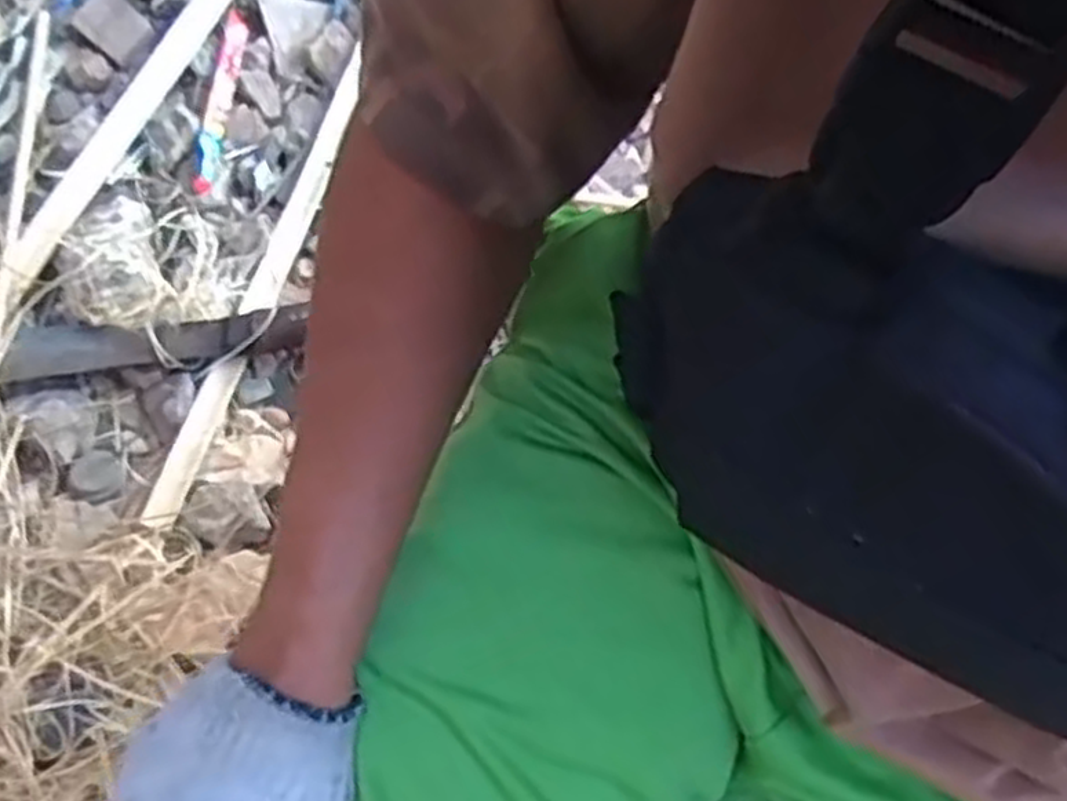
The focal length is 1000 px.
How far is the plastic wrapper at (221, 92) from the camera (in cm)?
85.5
